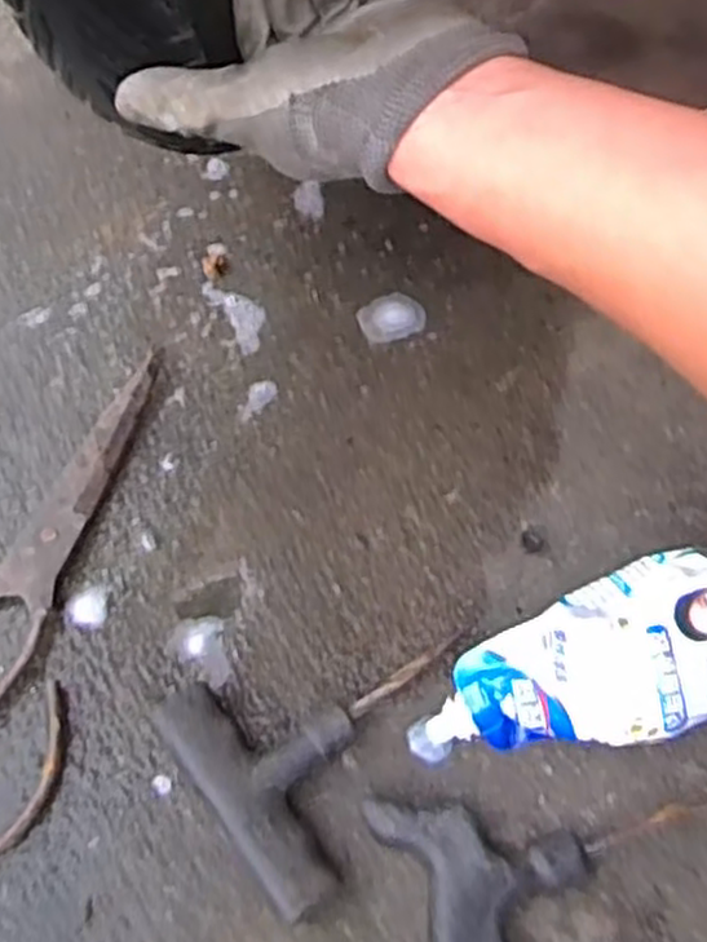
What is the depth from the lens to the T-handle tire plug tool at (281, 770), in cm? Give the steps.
Edges: (460, 632), (285, 921)
True size across the view ≈ 14.3 cm
Apparent size = √((460 − 285)² + (921 − 632)²) = 338 px
Focal length ≈ 940 px
Depth = focal length × true size / apparent size = 940 × 14.3 / 338 = 39.8 cm
